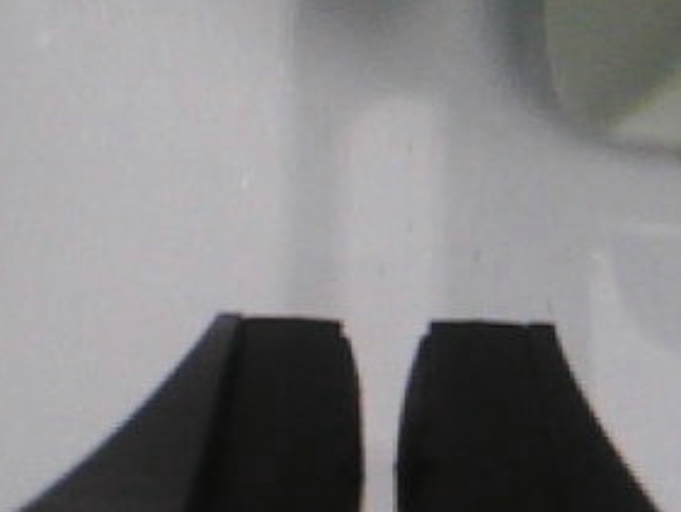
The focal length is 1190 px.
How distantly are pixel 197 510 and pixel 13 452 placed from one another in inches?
8.98

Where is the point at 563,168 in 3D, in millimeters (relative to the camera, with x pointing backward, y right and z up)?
(-328, 62, 24)

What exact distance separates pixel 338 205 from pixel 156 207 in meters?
0.048

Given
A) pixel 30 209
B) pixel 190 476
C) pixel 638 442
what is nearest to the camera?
pixel 190 476

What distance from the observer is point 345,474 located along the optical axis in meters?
0.092

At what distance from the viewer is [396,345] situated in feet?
1.043

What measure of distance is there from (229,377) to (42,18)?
0.748 feet

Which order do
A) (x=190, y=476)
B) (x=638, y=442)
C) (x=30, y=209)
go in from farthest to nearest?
(x=638, y=442) > (x=30, y=209) > (x=190, y=476)

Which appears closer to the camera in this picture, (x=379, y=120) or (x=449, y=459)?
(x=449, y=459)

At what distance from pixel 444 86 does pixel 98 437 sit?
129 mm

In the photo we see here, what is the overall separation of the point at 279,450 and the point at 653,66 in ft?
0.353

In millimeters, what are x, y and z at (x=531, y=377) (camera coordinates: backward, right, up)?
(-105, 17, -11)

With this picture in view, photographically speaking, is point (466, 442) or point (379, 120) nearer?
point (466, 442)

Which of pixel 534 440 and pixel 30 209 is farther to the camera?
pixel 30 209

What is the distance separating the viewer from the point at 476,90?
0.326 m

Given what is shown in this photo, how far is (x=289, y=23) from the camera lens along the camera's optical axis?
12.57 inches

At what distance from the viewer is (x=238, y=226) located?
314 mm

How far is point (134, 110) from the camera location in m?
0.311

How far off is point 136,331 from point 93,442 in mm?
29

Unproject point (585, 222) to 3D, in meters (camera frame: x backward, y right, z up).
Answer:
(-0.328, 0.068, 0.009)

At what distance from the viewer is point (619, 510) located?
87mm

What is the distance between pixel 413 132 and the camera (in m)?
0.322

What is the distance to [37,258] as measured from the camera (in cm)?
30.5
